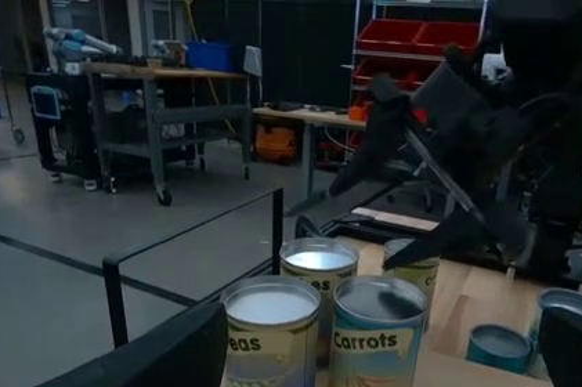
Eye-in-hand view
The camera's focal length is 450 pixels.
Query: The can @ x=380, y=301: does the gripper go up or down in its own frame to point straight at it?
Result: The gripper should go down.
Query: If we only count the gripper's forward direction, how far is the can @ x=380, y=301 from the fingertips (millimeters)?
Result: Estimated 188 millimeters.
